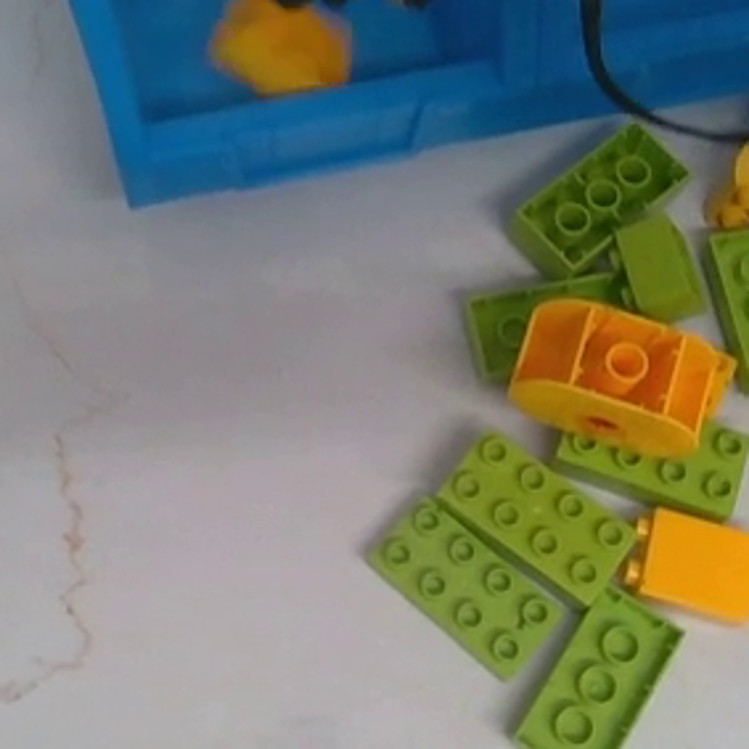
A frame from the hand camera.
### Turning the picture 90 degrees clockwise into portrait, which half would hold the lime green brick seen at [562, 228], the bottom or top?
bottom

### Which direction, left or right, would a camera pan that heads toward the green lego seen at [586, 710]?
right

